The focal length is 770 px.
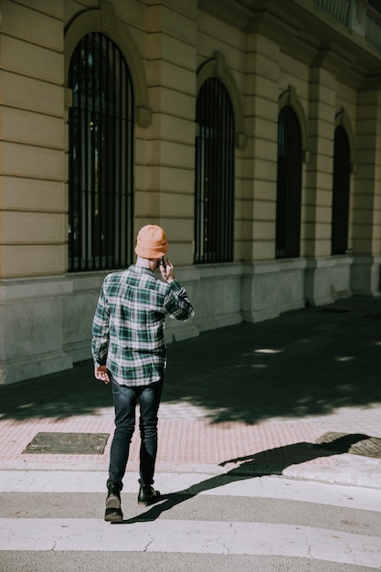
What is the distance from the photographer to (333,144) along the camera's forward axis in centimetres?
1973

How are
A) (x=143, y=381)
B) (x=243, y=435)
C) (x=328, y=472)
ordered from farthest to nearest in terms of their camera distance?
1. (x=243, y=435)
2. (x=328, y=472)
3. (x=143, y=381)

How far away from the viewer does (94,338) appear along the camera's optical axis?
5324 millimetres

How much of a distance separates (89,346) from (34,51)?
162 inches

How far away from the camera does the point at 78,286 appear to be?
10953mm

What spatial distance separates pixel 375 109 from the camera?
71.8ft

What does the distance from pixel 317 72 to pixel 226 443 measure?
13.7 m

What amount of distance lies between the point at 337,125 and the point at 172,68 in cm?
921

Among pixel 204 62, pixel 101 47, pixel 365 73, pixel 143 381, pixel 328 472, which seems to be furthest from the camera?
pixel 365 73

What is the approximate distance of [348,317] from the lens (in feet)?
55.6

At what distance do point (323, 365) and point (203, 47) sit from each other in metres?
6.53

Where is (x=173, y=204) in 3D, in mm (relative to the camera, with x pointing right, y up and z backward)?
(-290, 1367, -12953)

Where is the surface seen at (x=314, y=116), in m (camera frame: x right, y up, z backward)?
(2.99, 4.08, -18.67)

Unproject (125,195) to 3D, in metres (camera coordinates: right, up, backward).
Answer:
(-1.03, 1.44, -12.26)

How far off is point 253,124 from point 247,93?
64cm

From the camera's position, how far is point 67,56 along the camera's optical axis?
34.6 ft

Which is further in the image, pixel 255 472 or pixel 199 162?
pixel 199 162

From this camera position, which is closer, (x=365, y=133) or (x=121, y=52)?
(x=121, y=52)

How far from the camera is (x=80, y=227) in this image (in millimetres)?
11289

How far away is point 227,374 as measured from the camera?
33.3 feet

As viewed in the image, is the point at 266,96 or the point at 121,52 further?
the point at 266,96

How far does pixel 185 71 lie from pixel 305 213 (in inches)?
269

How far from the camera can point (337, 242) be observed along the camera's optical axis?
851 inches
